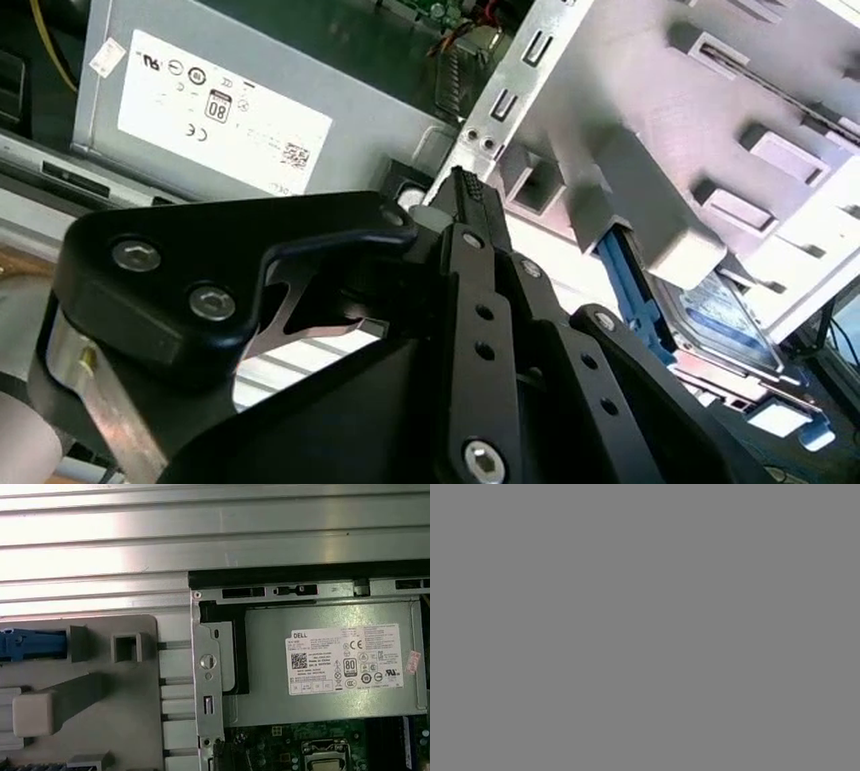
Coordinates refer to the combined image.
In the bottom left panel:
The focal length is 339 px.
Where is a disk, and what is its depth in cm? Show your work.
Pixel: (18, 644)
Edges: (21, 629), (23, 660)
Apparent size = sqrt((23 - 21)^2 + (660 - 629)^2) = 31 px
Real size: about 2.4 cm
Distance = focal length * real size / apparent size = 339 * 2.4 / 31 = 26.2 cm
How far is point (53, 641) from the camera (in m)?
0.31
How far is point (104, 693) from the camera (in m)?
0.37
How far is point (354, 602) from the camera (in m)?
0.22
